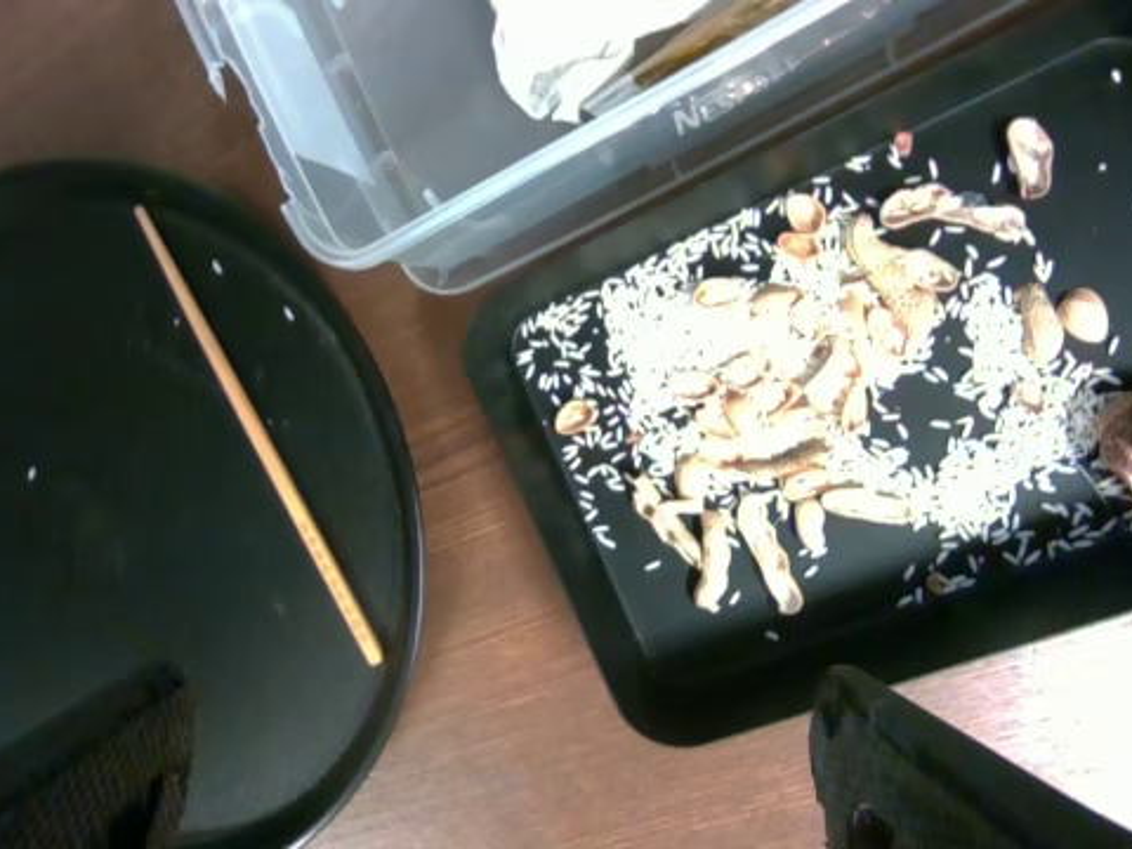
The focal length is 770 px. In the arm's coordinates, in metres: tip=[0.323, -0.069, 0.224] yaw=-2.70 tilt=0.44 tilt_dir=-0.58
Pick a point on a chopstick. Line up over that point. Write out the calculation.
Chopstick: pixel (213, 352)
Where the gripper would land: (635, 480)
Error right in the picture ≈ -0.194 m
Error up in the picture ≈ 0.054 m
Picture right, in the arm's axes = (cos(yaw), sin(yaw)) = (cos(-2.70), sin(-2.70)) = (-0.904, -0.427)
Picture up, in the arm's axes = (-sin(yaw), cos(yaw)) = (0.427, -0.904)
Move = error right × picture right + error up × picture up = -0.194 × (-0.904, -0.427) + 0.054 × (0.427, -0.904) = (0.198, 0.034) m
Target = tip + move = (0.323, -0.069) + (0.198, 0.034) = (0.521, -0.035) m
Distance to move = √(0.198² + 0.034²) = 0.201 m
Lined up already (within 0.02 m)? 0.201 ≥ 0.02, so no
